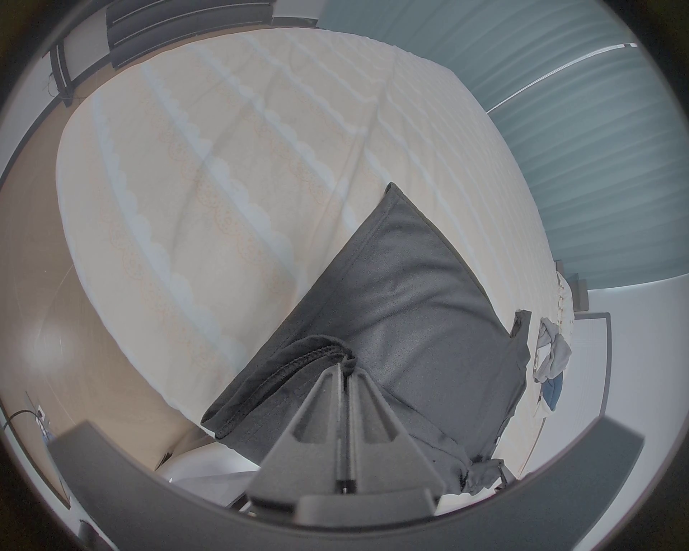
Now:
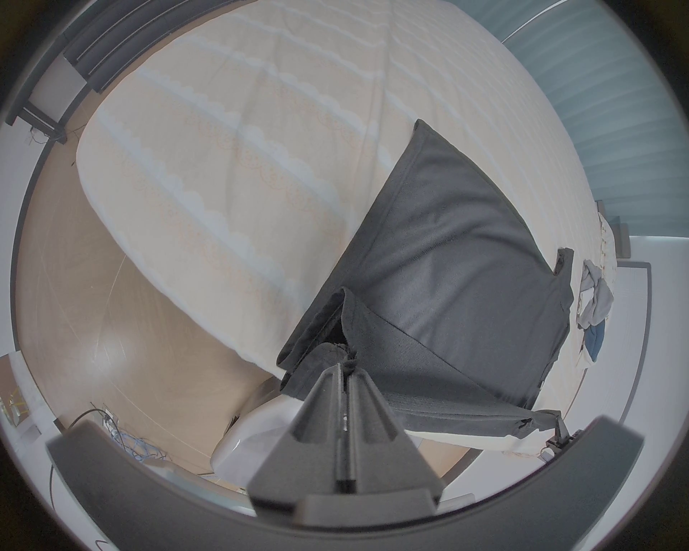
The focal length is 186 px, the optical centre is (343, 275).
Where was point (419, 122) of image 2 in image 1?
[391, 185]
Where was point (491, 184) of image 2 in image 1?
[454, 253]
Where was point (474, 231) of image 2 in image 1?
[432, 300]
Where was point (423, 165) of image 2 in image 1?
[388, 230]
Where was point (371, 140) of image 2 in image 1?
[338, 198]
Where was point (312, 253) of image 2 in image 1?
[253, 312]
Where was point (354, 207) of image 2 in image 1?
[307, 268]
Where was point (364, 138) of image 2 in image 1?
[331, 194]
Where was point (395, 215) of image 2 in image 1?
[350, 280]
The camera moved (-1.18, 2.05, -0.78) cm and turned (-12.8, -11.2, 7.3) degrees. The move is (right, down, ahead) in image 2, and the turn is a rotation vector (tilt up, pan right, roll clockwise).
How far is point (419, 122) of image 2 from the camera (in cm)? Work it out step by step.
Same point in image 1: (391, 185)
Lens distortion: too large to triangulate
Depth by eye ≈ 16.1 cm
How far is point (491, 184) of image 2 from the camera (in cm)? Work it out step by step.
Same point in image 1: (454, 253)
Lens distortion: too large to triangulate
Depth by eye ≈ 18.4 cm
